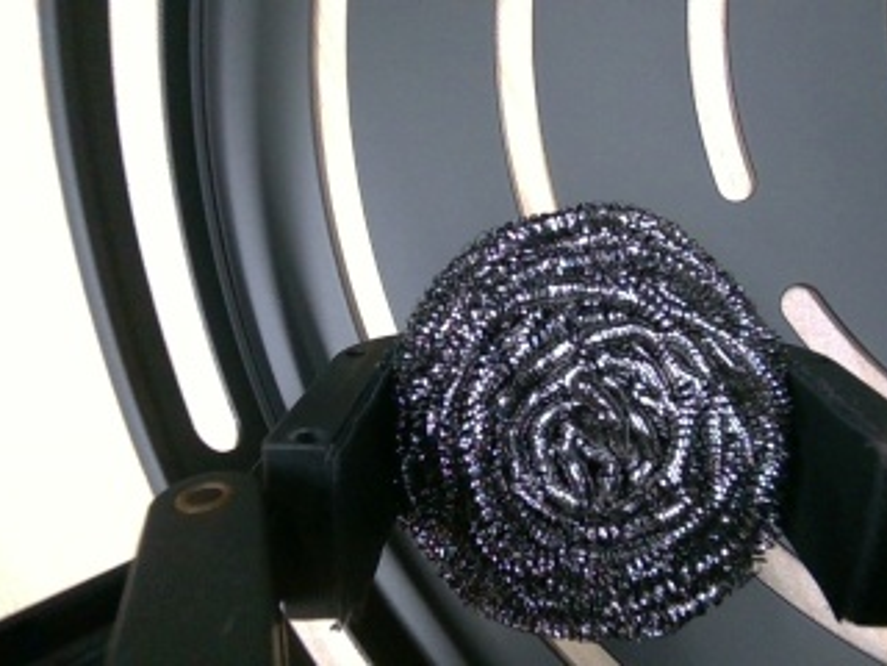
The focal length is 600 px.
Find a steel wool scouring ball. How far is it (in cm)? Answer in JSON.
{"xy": [594, 395], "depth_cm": 6.7}
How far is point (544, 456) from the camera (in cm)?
6.7
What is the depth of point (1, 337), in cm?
13.9
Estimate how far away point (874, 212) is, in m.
0.124
